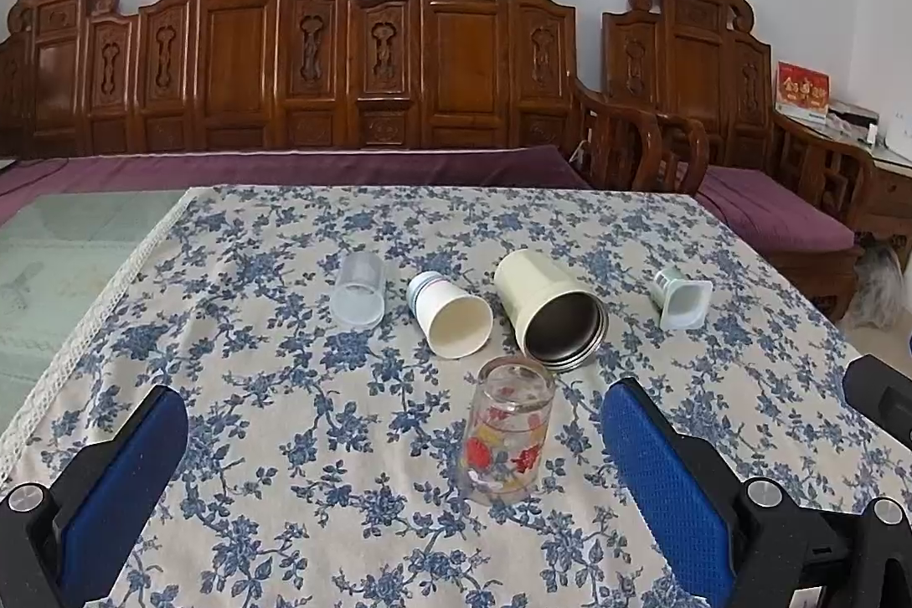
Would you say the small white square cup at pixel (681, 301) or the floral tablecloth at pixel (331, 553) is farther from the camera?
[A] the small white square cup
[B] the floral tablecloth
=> [A]
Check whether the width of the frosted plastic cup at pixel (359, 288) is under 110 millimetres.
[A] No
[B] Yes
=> [B]
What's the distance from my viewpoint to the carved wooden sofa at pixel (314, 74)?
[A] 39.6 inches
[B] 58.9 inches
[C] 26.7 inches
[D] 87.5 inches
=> [B]
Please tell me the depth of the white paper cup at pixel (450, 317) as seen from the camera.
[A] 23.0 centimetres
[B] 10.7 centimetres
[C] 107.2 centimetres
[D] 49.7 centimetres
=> [D]
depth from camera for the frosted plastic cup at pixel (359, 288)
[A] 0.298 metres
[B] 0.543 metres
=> [B]
